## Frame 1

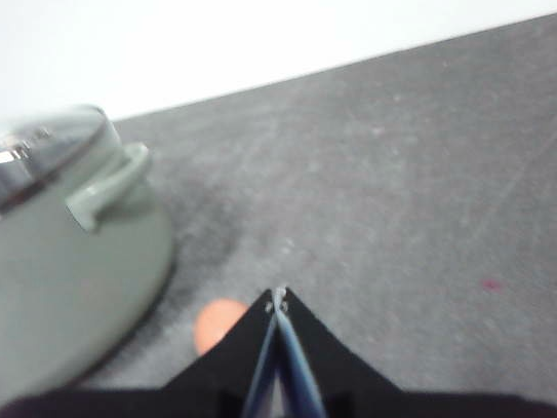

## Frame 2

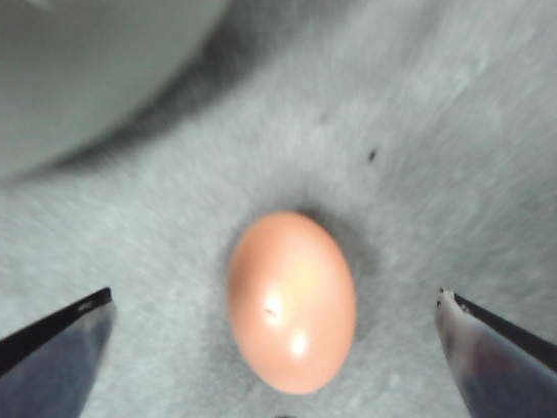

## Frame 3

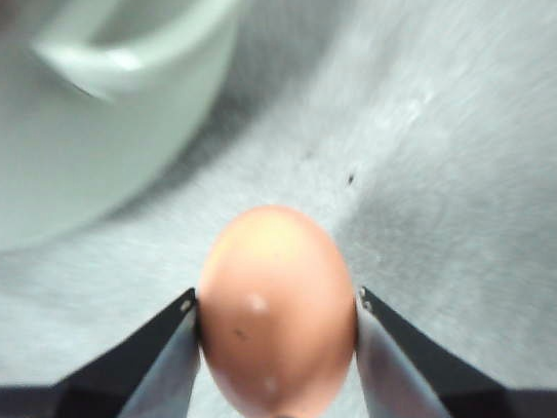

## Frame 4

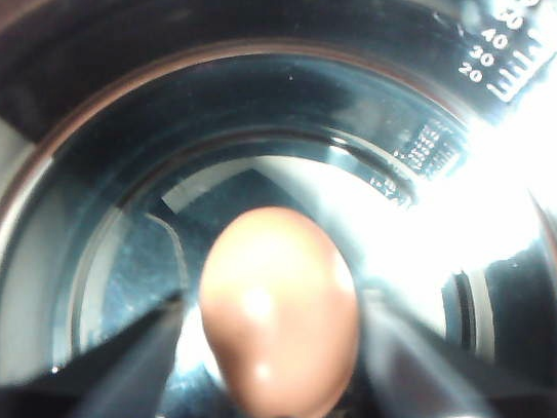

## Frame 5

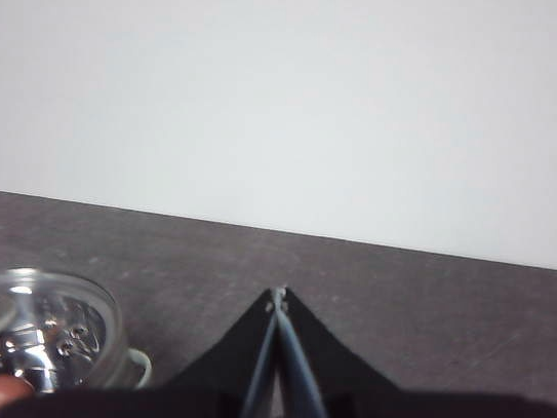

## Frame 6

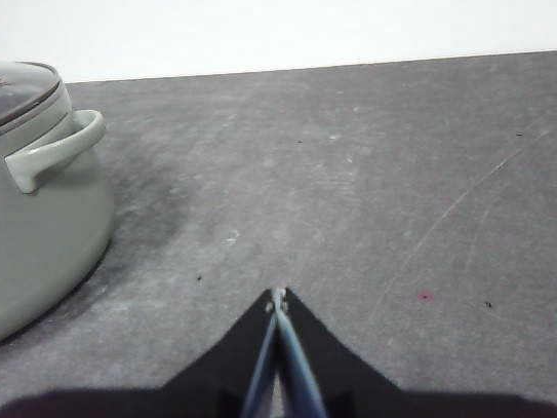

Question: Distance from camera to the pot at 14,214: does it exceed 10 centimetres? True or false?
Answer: True.

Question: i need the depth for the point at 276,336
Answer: 11.2 centimetres.

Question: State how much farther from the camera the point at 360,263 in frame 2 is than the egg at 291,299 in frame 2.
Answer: 3.2 centimetres.

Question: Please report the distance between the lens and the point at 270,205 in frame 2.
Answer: 18.5 centimetres.

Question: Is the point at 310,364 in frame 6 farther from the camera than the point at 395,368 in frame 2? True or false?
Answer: False.

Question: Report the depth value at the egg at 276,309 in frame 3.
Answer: 10.5 centimetres.

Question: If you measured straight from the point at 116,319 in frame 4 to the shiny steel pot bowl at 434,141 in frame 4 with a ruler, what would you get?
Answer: 11.4 centimetres.

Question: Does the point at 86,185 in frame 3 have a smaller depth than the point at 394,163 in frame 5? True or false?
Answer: True.

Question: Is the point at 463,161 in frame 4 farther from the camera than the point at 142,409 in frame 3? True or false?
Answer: True.

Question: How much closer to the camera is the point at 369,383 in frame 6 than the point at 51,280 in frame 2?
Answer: 10.4 centimetres.

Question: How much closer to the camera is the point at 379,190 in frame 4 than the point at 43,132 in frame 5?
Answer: 77.7 centimetres.

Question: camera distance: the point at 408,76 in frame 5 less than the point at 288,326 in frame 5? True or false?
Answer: False.

